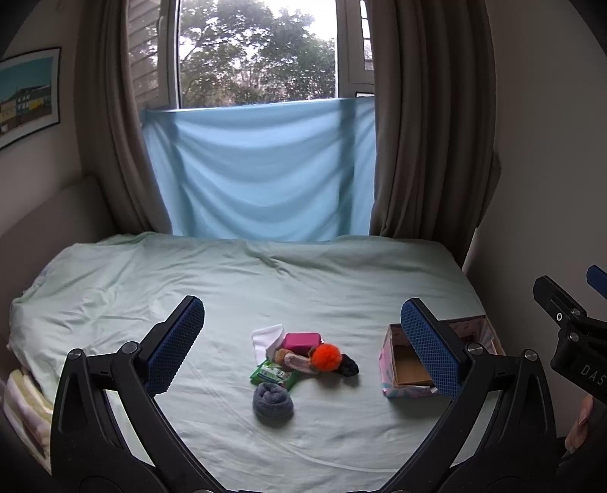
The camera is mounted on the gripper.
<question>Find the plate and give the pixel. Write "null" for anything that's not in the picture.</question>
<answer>null</answer>
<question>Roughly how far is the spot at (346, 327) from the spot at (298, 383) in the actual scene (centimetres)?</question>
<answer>approximately 21.5 cm</answer>
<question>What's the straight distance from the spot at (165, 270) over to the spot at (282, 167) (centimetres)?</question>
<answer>approximately 70.2 cm</answer>
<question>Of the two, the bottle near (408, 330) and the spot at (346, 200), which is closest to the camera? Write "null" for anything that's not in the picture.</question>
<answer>null</answer>
